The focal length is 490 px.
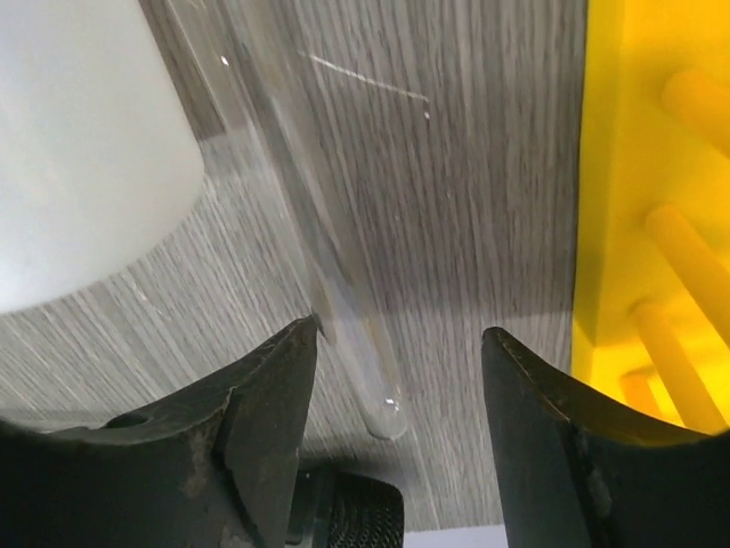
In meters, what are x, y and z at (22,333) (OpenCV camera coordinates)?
(-0.112, 0.020, 0.171)

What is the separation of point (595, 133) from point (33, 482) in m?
0.116

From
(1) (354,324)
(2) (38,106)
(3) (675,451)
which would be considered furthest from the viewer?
(1) (354,324)

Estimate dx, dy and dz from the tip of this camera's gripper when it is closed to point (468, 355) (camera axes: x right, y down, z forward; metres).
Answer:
(0.027, 0.012, 0.023)

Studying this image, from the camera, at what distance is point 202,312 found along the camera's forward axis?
162 mm

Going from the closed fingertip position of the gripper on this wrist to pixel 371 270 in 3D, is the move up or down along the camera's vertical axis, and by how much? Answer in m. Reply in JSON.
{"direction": "up", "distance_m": 0.018}

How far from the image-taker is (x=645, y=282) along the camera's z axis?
127mm

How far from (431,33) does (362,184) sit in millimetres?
40

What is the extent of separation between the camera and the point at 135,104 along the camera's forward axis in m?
0.086

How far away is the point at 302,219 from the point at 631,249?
0.087m

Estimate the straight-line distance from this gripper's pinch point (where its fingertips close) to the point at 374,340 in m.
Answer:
0.021

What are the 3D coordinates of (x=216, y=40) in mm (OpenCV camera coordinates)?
(-32, -50, 108)

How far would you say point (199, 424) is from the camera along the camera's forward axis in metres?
0.073

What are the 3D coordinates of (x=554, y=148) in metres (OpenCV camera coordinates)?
(0.048, -0.031, 0.121)

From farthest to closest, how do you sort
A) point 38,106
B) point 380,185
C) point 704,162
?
point 380,185 → point 704,162 → point 38,106

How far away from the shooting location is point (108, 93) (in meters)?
0.081

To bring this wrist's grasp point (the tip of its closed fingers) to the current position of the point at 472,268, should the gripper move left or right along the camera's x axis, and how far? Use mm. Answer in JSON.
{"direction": "right", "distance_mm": 23}

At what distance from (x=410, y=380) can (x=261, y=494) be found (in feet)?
0.301

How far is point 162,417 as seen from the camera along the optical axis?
78 millimetres

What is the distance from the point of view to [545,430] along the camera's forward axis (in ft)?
0.257

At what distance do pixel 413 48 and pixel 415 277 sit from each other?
0.066 metres

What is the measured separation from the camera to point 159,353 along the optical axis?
17.5 centimetres

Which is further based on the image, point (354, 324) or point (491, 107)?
point (354, 324)

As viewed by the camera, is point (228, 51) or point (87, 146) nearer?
point (87, 146)

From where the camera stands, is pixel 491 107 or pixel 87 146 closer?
pixel 87 146

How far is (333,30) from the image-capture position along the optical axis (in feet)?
0.347

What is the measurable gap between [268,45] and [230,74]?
0.037 feet
